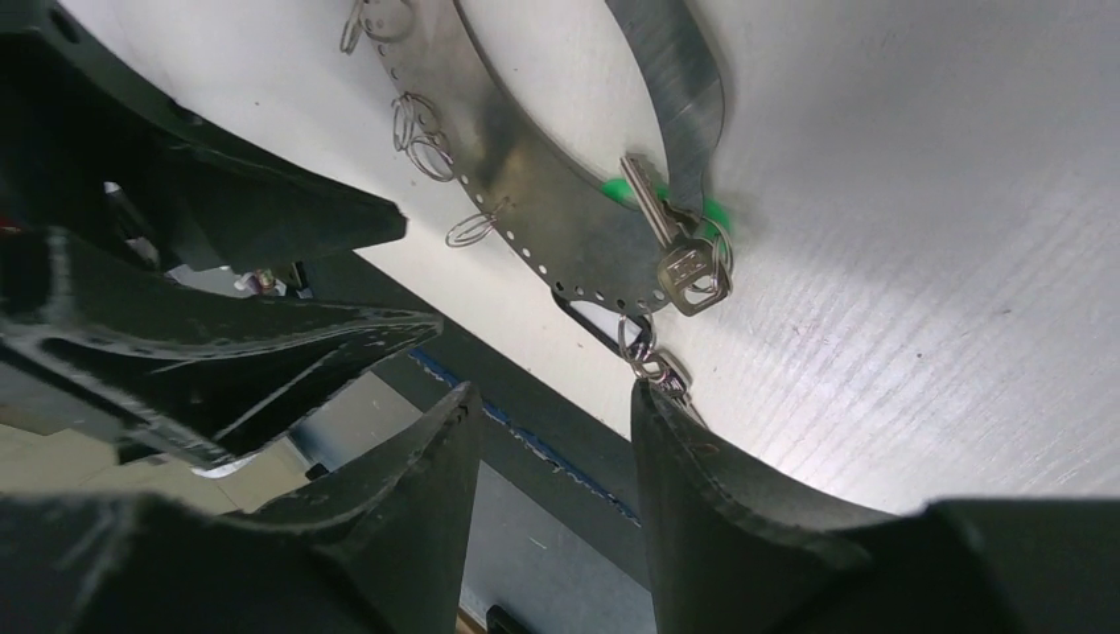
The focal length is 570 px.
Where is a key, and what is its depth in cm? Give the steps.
Location: (690, 263)
Edges: (633, 157), (708, 307)
Size in the image = √((708 - 633)² + (307 - 157)²) = 168 px
True size ≈ 5.2 cm
Distance = focal length · true size / size in the image = 570 · 5.2 / 168 = 17.6 cm
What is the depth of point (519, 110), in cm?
19.3
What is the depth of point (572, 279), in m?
0.223
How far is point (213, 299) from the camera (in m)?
0.138
